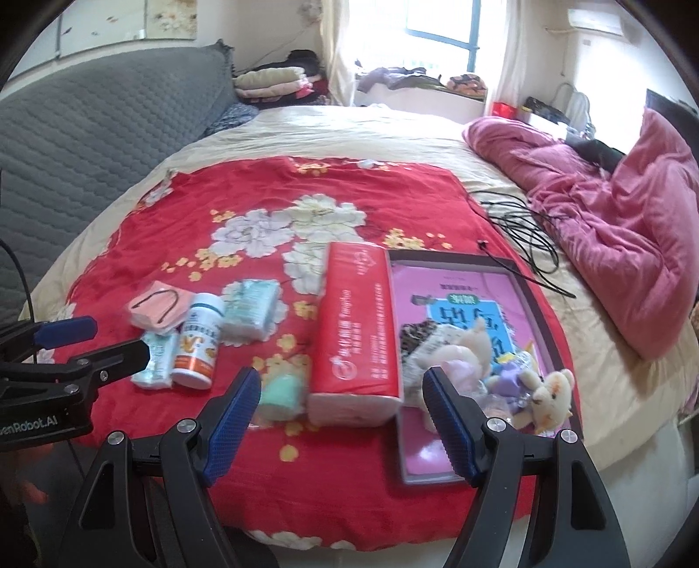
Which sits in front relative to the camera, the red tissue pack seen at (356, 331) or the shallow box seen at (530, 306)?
The red tissue pack
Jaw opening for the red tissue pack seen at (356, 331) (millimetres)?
71 millimetres
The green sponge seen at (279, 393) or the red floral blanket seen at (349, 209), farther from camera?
The red floral blanket
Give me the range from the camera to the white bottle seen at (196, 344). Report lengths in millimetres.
256 millimetres
